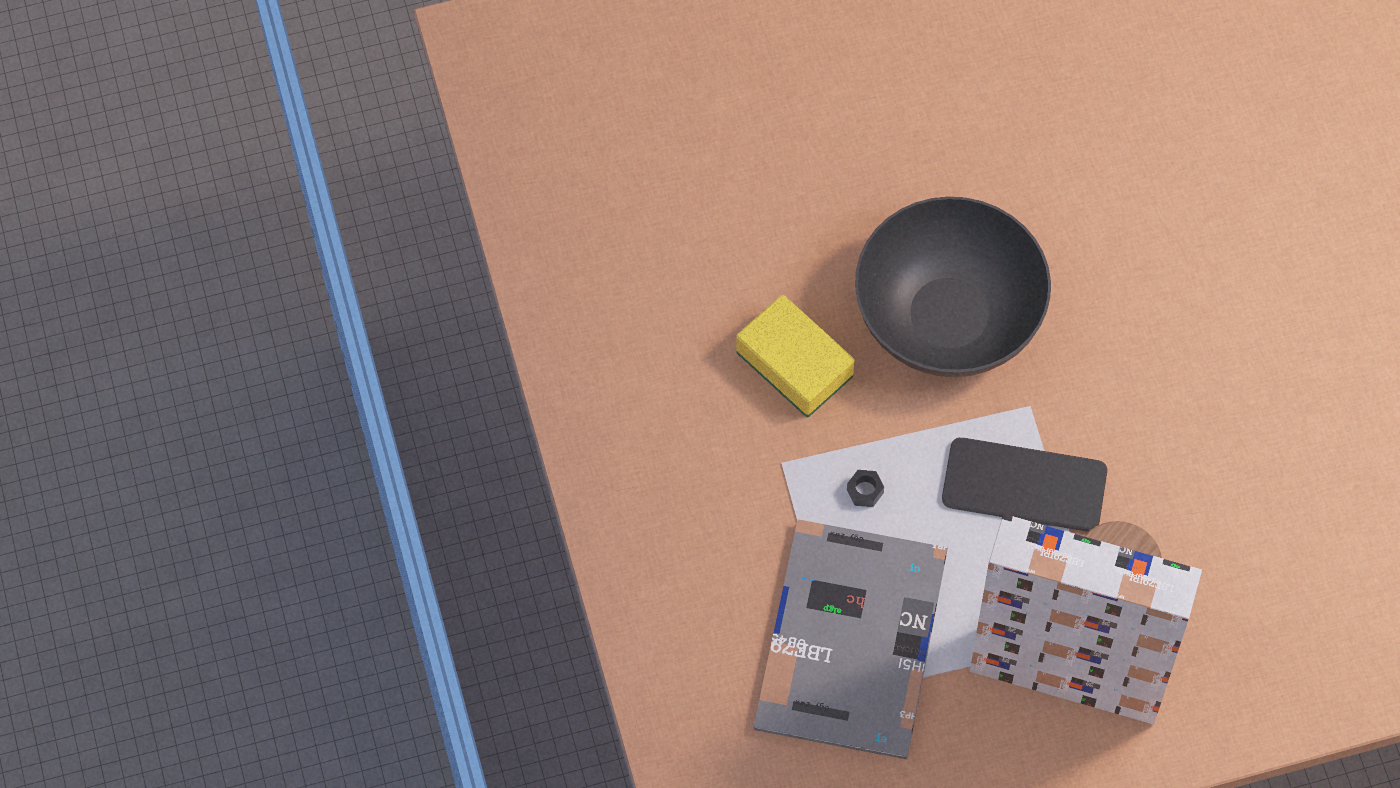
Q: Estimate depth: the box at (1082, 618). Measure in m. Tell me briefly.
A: Approximately 3.18 m.
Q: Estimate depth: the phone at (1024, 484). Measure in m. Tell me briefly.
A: Approximately 3.47 m.
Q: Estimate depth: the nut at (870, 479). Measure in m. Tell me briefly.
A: Approximately 3.47 m.
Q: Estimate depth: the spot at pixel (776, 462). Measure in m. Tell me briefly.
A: Approximately 3.49 m.
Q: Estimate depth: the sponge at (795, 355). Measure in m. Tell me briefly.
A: Approximately 3.49 m.
